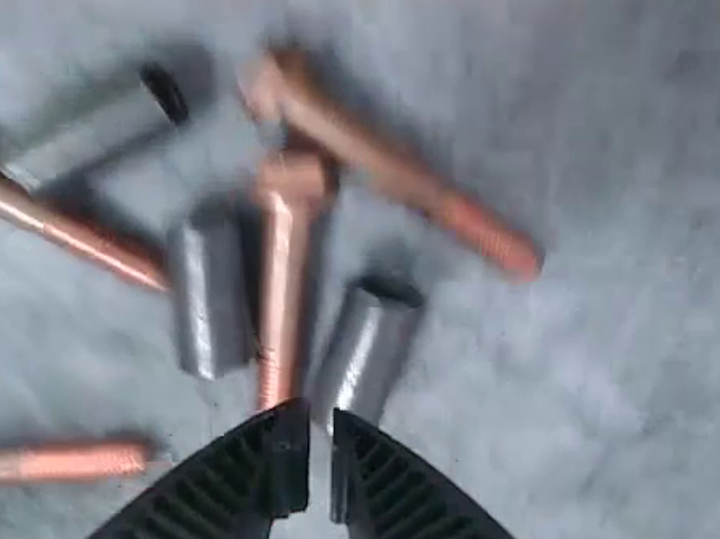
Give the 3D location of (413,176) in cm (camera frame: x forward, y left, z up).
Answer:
(15.0, -1.1, 1.9)

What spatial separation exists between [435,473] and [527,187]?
2.91 inches

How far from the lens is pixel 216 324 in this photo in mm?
154

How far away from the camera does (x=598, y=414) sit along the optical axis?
174 millimetres

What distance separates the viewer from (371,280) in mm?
166

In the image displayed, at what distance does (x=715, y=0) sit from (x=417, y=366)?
99 mm

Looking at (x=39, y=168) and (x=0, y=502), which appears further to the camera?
(x=0, y=502)

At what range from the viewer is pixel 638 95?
0.154 metres

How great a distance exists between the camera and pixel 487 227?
0.505ft

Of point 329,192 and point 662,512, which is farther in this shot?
point 662,512

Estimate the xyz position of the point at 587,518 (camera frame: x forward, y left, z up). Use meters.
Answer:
(0.183, -0.058, -0.064)

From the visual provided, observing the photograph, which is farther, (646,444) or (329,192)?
(646,444)

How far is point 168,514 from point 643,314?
0.116m

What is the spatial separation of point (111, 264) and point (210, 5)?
0.058 metres

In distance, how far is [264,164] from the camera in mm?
147

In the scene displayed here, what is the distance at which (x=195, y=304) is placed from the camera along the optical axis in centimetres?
15.3

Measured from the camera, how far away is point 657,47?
0.152 metres

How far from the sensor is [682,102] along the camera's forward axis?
15.4cm

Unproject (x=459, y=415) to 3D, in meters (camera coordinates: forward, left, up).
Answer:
(0.175, -0.024, -0.036)

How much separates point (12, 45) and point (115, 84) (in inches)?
1.20

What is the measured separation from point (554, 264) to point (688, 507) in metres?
0.075
